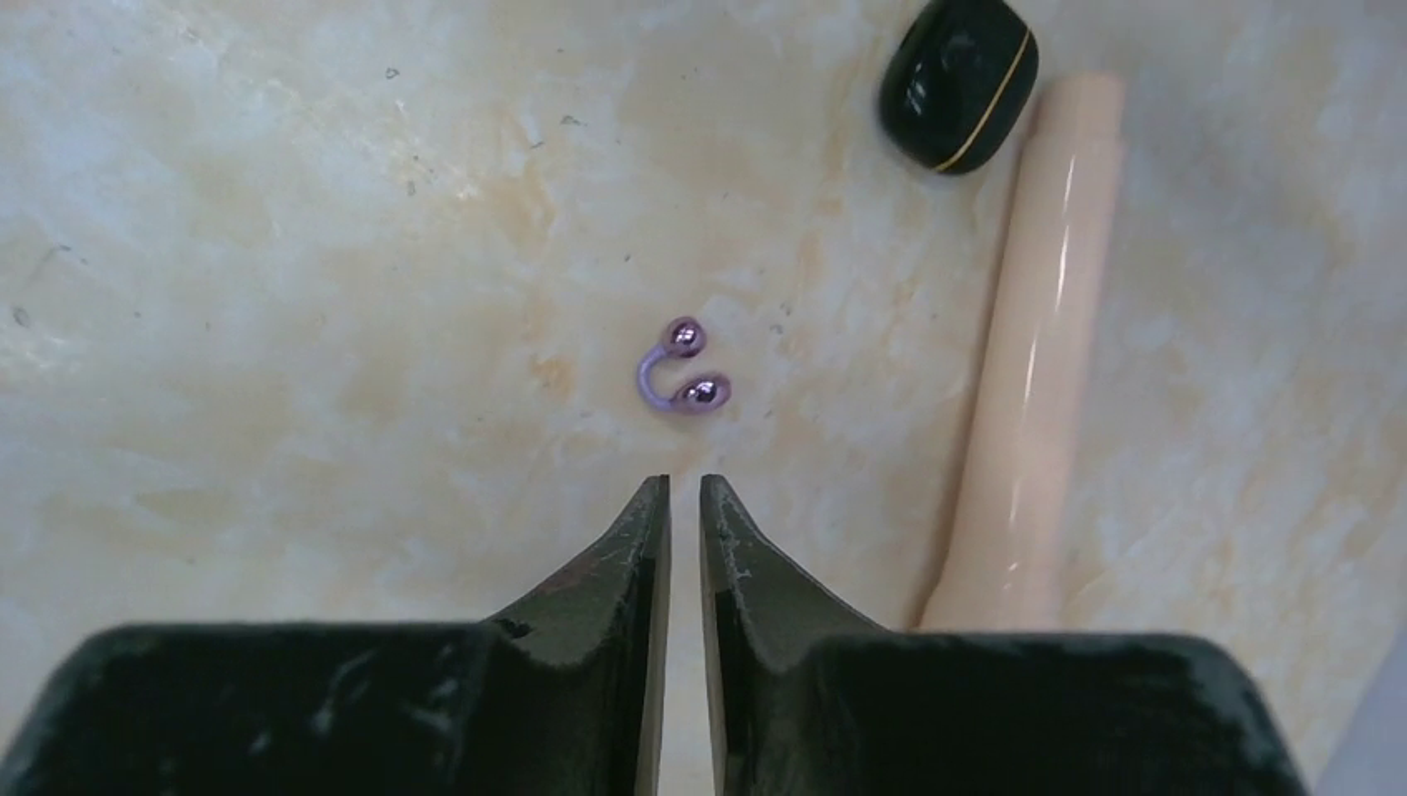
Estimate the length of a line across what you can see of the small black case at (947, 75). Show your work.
Physical size ~ 4.3 cm
Opposite edges: (899, 51), (1019, 111)
Apparent size = sqrt((1019 - 899)**2 + (111 - 51)**2) = 134 px
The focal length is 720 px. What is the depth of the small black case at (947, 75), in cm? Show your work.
Depth = focal length * physical size / apparent size = 720 * 4.3 / 134 = 23.1 cm
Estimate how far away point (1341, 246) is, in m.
0.325
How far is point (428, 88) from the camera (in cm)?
18.6
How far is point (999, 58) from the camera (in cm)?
21.6
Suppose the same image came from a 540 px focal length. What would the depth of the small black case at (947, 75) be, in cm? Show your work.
Depth = focal length * physical size / apparent size = 540 * 4.3 / 134 = 17.3 cm
